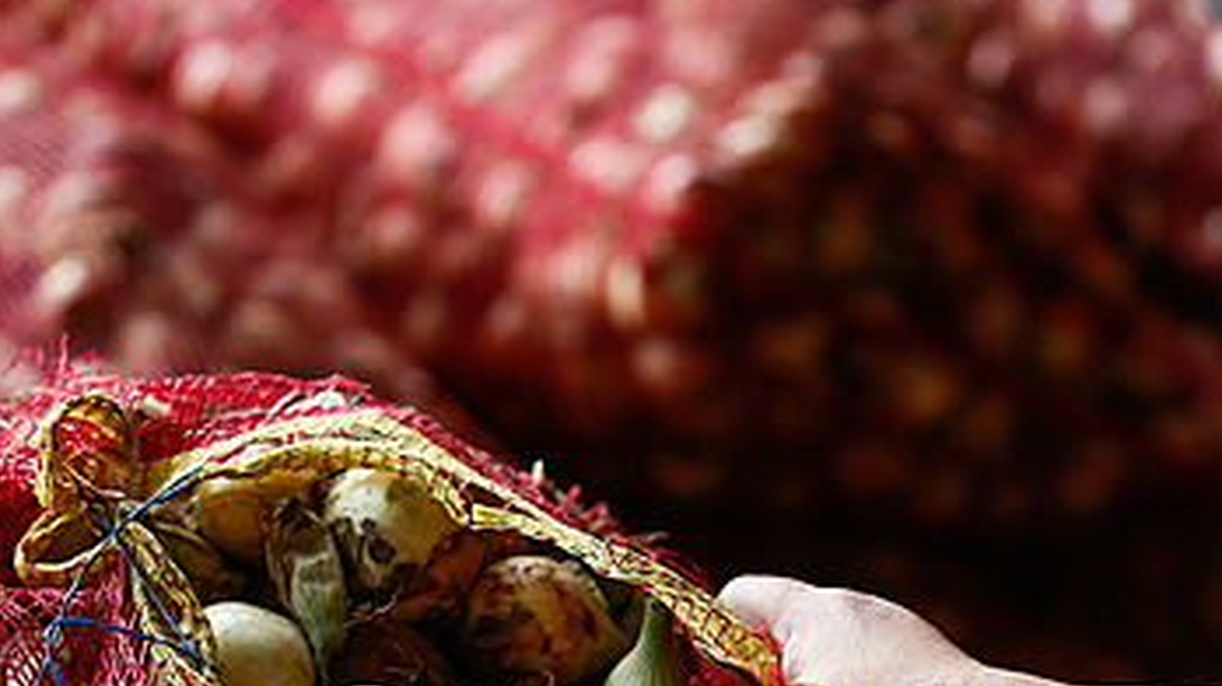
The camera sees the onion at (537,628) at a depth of 99.5 centimetres.
